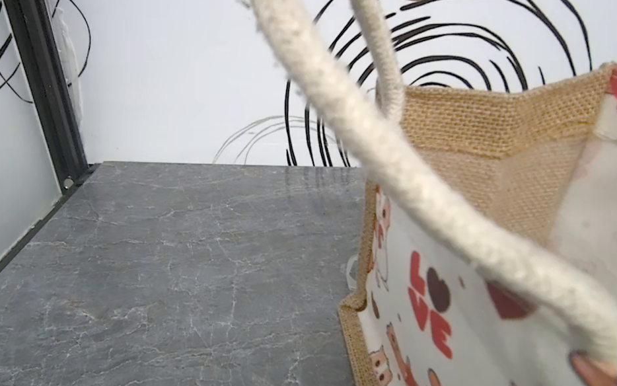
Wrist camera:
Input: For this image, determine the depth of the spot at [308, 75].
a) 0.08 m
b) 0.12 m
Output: a) 0.08 m
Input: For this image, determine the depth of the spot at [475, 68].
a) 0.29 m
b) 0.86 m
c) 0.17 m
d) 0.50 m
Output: d) 0.50 m
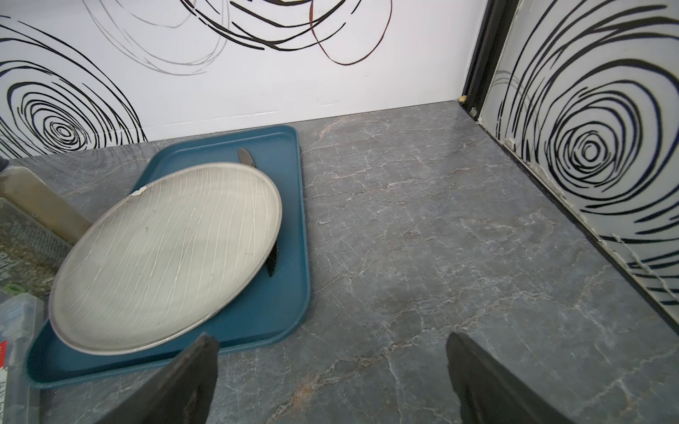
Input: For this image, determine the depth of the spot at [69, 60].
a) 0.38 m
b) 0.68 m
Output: a) 0.38 m
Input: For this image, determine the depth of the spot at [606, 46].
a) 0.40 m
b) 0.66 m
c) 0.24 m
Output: c) 0.24 m
